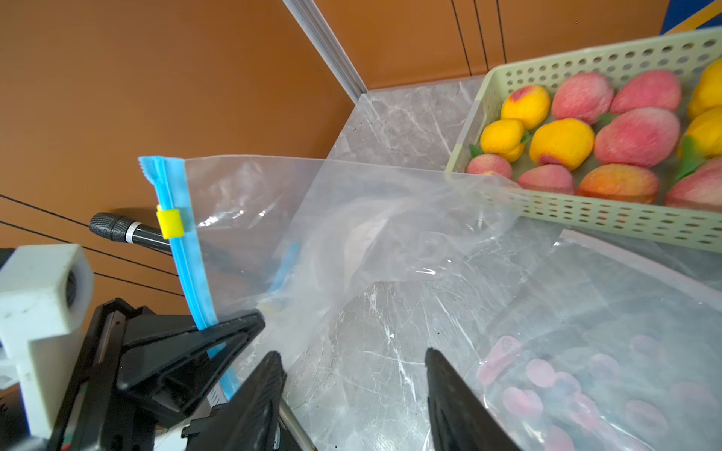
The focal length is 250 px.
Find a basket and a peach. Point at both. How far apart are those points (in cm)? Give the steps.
Basket: pixel (532, 71), depth: about 38.4 cm
Peach: pixel (618, 182), depth: about 27.1 cm
Offset across the image: about 17.4 cm
Depth offset = 38.4 - 27.1 = 11.3 cm
Total distance = sqrt(offset across the image^2 + depth offset^2) = sqrt(17.4^2 + 11.3^2) = 20.7 cm
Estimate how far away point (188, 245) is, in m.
0.13
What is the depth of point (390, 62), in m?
0.65
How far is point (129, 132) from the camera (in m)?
0.47
